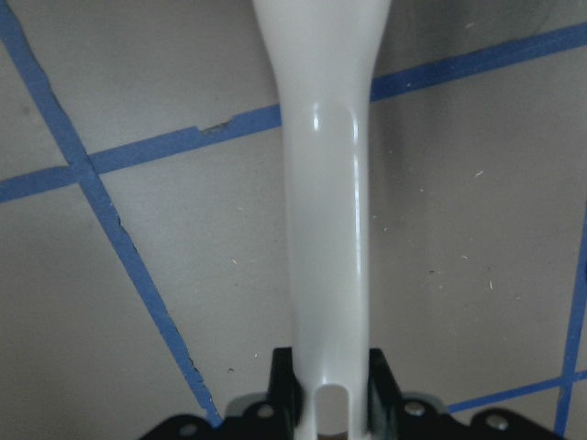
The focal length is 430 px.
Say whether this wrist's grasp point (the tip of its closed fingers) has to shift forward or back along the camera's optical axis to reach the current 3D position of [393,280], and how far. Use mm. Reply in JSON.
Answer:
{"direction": "forward", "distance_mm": 82}

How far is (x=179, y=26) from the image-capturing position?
0.548 feet

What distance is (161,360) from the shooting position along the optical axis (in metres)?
0.25

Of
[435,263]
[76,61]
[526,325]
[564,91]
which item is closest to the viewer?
[76,61]

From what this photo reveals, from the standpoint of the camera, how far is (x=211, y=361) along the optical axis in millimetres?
258

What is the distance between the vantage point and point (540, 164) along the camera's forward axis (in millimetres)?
215

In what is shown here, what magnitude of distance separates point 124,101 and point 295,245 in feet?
0.35

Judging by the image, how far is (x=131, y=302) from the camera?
23.0 cm

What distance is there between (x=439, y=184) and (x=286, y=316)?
0.11m

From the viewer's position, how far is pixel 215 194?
204mm

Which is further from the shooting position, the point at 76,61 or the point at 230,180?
the point at 230,180

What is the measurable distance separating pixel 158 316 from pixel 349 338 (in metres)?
0.14

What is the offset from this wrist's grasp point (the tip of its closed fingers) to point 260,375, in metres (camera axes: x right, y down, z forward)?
(-0.034, 0.039, 0.108)

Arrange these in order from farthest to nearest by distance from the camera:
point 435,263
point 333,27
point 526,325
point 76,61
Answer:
point 526,325, point 435,263, point 76,61, point 333,27

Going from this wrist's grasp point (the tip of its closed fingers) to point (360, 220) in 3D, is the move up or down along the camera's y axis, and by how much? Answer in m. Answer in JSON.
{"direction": "up", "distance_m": 0.058}

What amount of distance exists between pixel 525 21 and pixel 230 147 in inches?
5.42

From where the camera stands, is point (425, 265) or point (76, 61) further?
point (425, 265)

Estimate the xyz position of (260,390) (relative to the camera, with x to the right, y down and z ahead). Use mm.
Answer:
(-23, 110, 276)

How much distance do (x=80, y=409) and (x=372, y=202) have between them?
22.2 cm

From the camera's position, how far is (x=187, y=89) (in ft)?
0.59

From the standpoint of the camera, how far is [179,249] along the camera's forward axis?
21.7 centimetres

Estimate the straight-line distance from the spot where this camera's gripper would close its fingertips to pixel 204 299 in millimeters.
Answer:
98

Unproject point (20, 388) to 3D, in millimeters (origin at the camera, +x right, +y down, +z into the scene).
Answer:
(-164, 100, 253)

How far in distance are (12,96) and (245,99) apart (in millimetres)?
94

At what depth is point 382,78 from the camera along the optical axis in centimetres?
18.5

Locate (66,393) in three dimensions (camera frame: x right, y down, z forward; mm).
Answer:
(-139, 105, 258)
